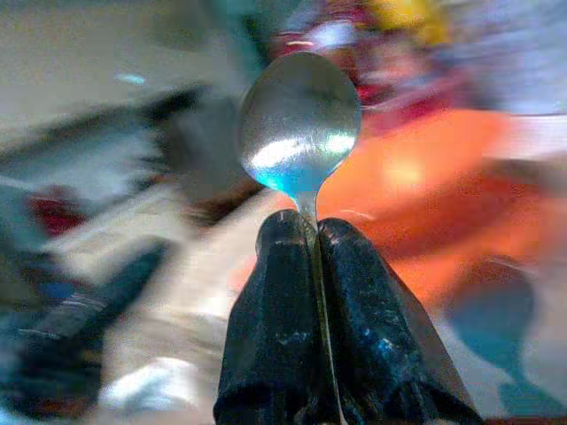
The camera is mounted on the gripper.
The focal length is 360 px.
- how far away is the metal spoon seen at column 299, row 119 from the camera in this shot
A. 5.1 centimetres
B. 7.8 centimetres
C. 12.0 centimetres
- C. 12.0 centimetres
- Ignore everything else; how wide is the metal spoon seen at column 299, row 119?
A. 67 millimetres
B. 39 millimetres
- B. 39 millimetres
